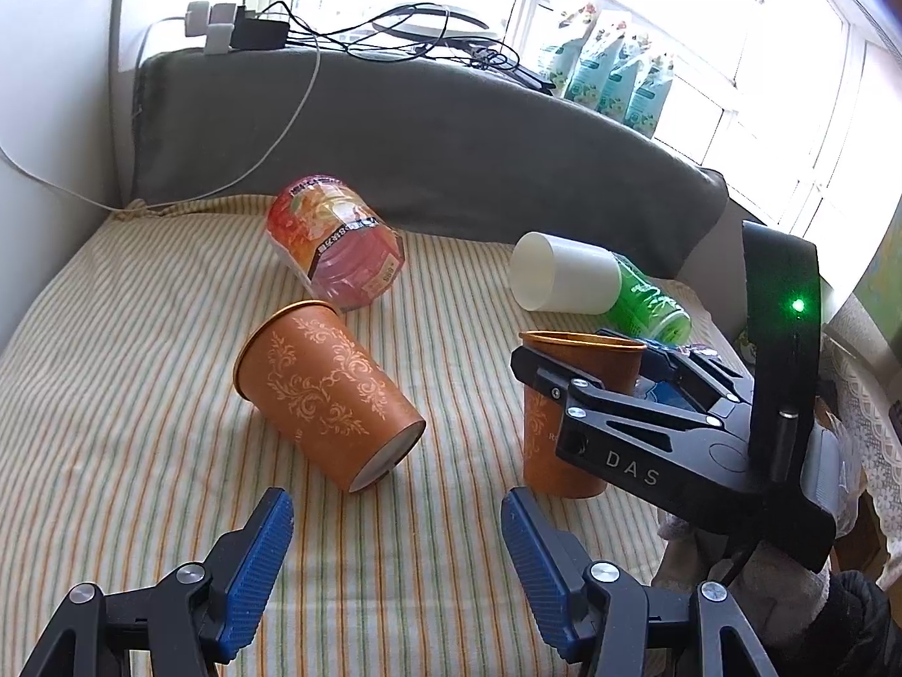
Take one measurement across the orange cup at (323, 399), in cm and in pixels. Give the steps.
Actual size ≈ 5.6 cm
Edges: (286, 437), (368, 354)
Size in pixels = sqrt((368 - 286)^2 + (437 - 354)^2) = 117 px
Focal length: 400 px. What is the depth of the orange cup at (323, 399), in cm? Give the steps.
Distance = focal length * actual size / size in pixels = 400 * 5.6 / 117 = 19.1 cm
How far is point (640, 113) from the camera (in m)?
0.478
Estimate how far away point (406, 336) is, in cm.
30.1
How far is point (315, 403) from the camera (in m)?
0.176
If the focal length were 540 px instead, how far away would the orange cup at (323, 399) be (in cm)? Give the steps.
Distance = focal length * actual size / size in pixels = 540 * 5.6 / 117 = 25.8 cm
